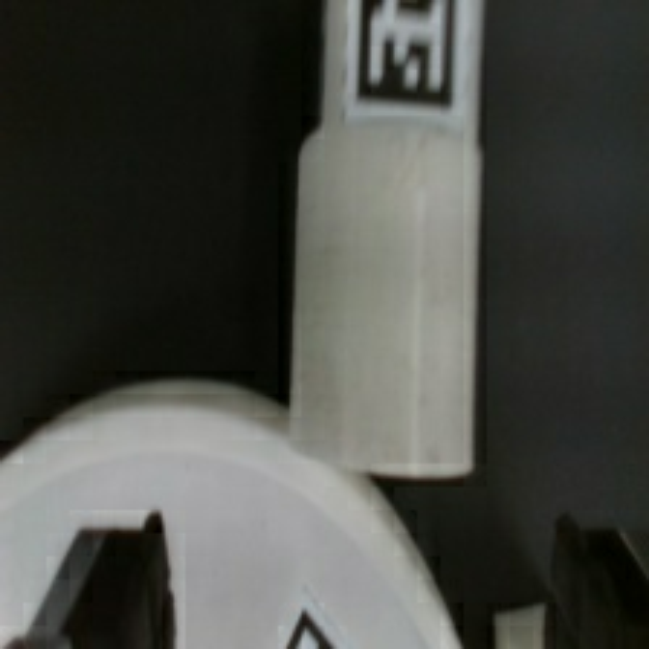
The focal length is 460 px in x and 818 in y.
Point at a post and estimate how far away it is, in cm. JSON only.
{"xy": [386, 291], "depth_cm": 9.0}
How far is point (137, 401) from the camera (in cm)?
11.7
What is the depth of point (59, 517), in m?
0.128
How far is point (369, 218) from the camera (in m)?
0.091
